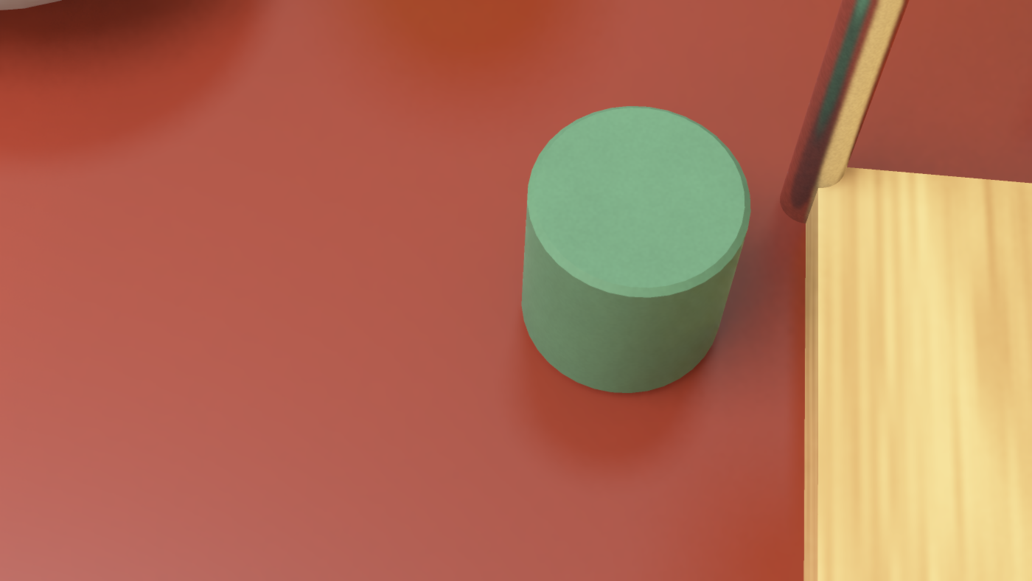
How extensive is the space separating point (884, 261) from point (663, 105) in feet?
0.196

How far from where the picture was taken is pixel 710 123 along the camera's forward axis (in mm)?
338

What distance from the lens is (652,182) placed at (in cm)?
28.3

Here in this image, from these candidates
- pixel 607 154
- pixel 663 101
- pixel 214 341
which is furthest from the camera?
pixel 663 101

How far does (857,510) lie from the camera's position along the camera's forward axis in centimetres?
28.4

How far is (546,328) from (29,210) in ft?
0.351

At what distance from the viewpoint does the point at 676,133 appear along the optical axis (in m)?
0.288

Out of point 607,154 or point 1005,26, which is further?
point 1005,26

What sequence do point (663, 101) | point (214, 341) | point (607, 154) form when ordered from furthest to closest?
point (663, 101), point (214, 341), point (607, 154)

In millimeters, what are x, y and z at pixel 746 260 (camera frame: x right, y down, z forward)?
(45, -6, 323)

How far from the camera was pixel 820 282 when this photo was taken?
30.5 centimetres

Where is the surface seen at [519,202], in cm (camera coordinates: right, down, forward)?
(0.1, -1.8, 32.8)

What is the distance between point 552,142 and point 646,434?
5.8 cm

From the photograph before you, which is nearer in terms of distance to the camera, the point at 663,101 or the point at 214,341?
the point at 214,341

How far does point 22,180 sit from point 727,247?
144 mm

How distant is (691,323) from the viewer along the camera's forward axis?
28.8cm

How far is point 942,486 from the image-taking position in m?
0.287

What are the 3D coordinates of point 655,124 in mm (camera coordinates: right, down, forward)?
(25, -29, 288)

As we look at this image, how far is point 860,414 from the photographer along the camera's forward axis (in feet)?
0.960

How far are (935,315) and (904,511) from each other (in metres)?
0.040

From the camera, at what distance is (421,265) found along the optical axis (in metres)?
0.320

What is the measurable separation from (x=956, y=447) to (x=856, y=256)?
0.041m
